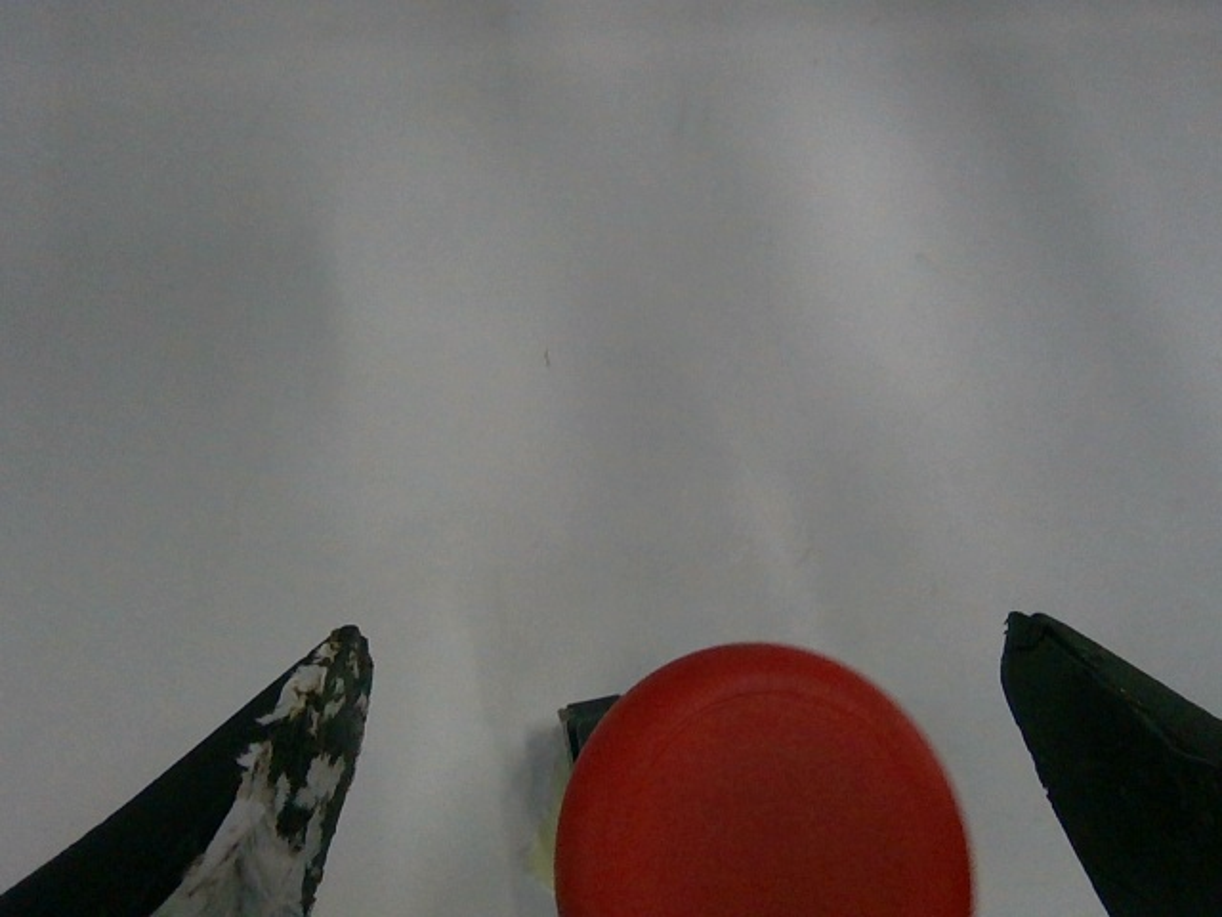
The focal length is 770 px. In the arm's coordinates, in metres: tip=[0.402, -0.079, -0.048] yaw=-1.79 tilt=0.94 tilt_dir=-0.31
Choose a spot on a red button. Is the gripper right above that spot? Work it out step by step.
Red button: at (764, 795)
Going straight down, the gripper lands at: (693, 647)
Offset right in the image: about 0.001 m
Offset up in the image: about -0.018 m
Image right, in the arm's axes = (cos(yaw), sin(yaw)) = (cos(-1.79), sin(-1.79)) = (-0.217, -0.976)
Image up, in the arm's axes = (-sin(yaw), cos(yaw)) = (0.976, -0.217)
Move = offset right * image right + offset up * image up = 0.001 * (-0.217, -0.976) + (-0.018) * (0.976, -0.217) = (-0.018, 0.003) m
Target = tip + move = (0.402, -0.079) + (-0.018, 0.003) = (0.384, -0.076) m
Distance to move = sqrt((-0.018)^2 + 0.003^2) = 0.018 m
Lined up (within 0.02 m)? 0.018 < 0.02, so yes
